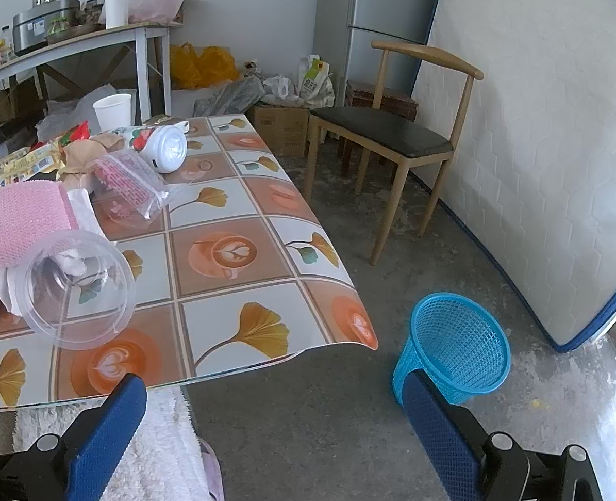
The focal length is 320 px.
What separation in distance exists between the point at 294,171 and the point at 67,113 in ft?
3.87

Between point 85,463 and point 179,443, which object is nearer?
point 85,463

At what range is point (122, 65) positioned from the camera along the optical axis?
4.732 ft

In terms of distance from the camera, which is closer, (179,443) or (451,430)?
(451,430)

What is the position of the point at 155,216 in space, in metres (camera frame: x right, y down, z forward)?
(-0.155, -0.038, 0.298)

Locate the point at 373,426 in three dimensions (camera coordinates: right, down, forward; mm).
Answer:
(160, 391, 627)

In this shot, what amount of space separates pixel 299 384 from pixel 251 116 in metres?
1.30

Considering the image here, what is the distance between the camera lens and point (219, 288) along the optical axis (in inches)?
9.55

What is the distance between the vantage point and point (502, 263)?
1.15 meters

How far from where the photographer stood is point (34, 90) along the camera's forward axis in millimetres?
1314

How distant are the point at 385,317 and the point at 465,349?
0.26 metres

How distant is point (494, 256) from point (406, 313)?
1.957 ft

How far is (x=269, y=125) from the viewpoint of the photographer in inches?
59.95

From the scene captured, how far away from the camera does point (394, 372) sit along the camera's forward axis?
70.9 centimetres

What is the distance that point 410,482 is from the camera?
0.53 meters

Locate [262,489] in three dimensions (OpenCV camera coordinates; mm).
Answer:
(-78, 464, 488)

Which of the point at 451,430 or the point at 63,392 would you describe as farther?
the point at 63,392

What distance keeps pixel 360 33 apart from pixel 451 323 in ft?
5.19

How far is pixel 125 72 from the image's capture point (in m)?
1.48

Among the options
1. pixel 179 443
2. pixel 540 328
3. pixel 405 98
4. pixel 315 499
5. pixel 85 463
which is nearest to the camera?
pixel 85 463

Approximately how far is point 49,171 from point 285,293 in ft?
0.90

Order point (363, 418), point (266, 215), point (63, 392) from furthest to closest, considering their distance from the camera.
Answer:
1. point (363, 418)
2. point (266, 215)
3. point (63, 392)

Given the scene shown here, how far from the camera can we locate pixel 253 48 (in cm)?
189.2
